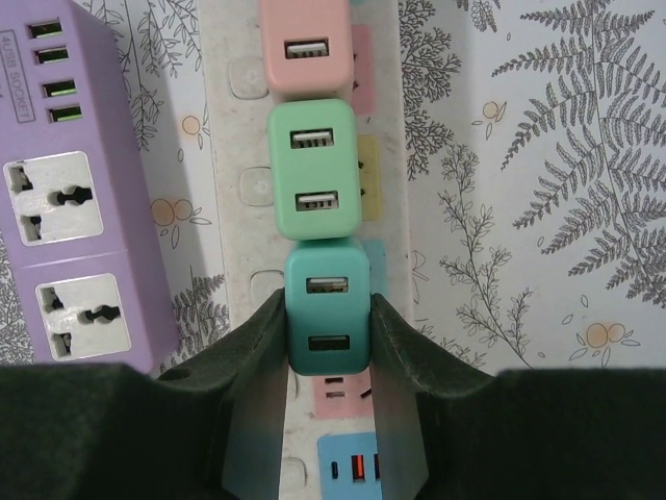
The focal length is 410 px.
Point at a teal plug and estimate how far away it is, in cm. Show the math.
Location: (328, 277)
Edges: (325, 240), (330, 373)
Span in the image = sqrt((330 - 325)**2 + (373 - 240)**2) = 133 px
Physical span ~ 4.0 cm
Distance from the camera = focal length * physical span / span in the image = 410 * 4.0 / 133 = 12.3 cm
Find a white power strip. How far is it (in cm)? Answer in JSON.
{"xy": [234, 135], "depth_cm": 15.7}
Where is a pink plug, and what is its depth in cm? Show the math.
Location: (304, 46)
Edges: (263, 52), (353, 52)
Span in the image = 353 - 263 = 90 px
Physical span ~ 2.5 cm
Distance from the camera = focal length * physical span / span in the image = 410 * 2.5 / 90 = 11.4 cm
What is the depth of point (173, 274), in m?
0.198
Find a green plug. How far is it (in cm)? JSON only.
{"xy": [315, 186], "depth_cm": 11.7}
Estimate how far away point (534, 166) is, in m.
0.195
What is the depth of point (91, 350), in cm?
17.0
